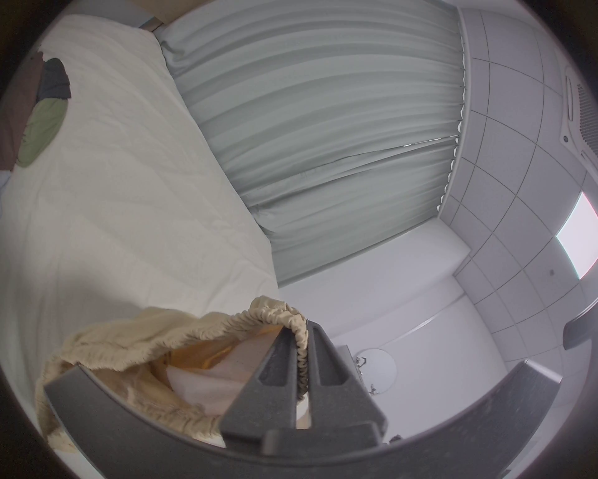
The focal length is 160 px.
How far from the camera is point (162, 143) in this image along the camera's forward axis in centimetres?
43.4

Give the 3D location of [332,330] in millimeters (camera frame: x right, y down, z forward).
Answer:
(416, 1130, 1844)

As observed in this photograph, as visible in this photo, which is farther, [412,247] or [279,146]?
[412,247]

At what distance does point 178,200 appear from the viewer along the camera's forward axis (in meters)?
0.473

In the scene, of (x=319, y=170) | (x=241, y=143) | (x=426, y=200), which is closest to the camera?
(x=241, y=143)

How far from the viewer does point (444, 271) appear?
1.730 m

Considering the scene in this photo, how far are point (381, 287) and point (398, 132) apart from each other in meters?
1.745

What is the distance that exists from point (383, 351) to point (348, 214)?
198.3 cm

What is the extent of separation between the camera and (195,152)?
0.699 meters

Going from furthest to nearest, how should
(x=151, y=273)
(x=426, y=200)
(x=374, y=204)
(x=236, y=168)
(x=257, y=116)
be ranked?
(x=426, y=200)
(x=374, y=204)
(x=236, y=168)
(x=257, y=116)
(x=151, y=273)

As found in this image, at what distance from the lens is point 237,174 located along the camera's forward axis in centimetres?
115.9

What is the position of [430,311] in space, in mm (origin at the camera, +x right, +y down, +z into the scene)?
(1984, 1079, 1889)

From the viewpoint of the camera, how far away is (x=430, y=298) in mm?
1979

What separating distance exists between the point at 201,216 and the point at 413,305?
2.784 m

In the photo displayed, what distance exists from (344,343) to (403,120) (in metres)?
2.723

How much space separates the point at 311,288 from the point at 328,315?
41.3cm

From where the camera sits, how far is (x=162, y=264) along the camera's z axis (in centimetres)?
32.9

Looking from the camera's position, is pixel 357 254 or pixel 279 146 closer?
pixel 279 146

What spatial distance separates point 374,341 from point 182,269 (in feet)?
8.211

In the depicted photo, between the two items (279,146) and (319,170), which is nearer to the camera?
(279,146)

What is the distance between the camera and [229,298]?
0.568 meters

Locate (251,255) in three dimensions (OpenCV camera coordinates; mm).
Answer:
(-301, 99, 1008)

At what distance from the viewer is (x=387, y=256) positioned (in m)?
2.060
